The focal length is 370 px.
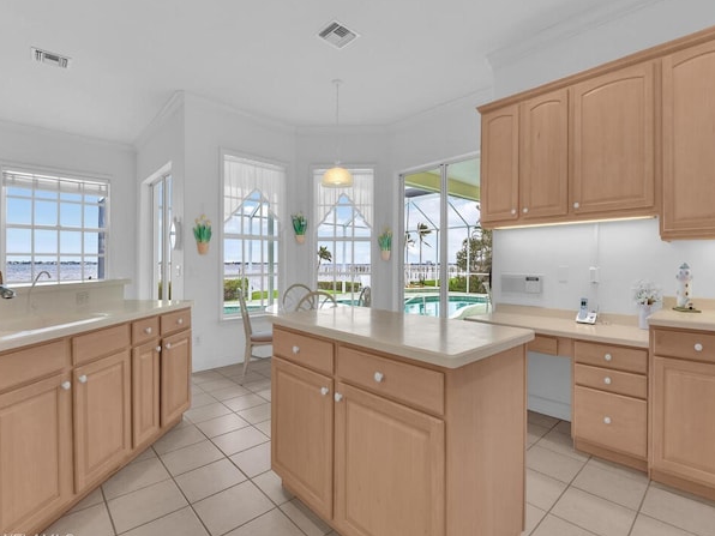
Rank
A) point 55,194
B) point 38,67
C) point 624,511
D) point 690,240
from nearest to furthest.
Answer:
point 624,511, point 690,240, point 38,67, point 55,194

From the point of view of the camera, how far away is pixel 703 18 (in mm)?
2274

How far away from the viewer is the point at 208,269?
14.6 ft

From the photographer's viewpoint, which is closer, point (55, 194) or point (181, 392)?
point (181, 392)

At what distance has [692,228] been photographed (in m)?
2.10

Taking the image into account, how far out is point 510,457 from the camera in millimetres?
1458

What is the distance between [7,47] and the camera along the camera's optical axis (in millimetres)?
3394

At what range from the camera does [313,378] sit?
1736mm

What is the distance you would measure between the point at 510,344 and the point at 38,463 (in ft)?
6.80

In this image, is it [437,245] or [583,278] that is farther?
[437,245]

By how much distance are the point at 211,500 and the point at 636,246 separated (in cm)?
314

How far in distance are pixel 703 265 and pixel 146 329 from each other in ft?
11.7

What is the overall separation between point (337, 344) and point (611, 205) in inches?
81.4

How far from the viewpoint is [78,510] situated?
190 cm

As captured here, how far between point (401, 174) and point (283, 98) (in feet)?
5.85

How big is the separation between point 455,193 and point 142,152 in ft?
16.2

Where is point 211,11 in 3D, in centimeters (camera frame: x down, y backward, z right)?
(-195, -286, -110)

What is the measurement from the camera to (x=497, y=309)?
331 centimetres

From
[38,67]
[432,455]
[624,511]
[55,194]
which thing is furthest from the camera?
[55,194]

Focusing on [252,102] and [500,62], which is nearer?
[500,62]

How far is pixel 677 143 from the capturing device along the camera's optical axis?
7.02 feet

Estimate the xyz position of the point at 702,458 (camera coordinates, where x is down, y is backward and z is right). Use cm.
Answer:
(99, -187, 179)

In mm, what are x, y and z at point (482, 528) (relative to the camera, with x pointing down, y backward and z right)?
(939, -1319, 453)
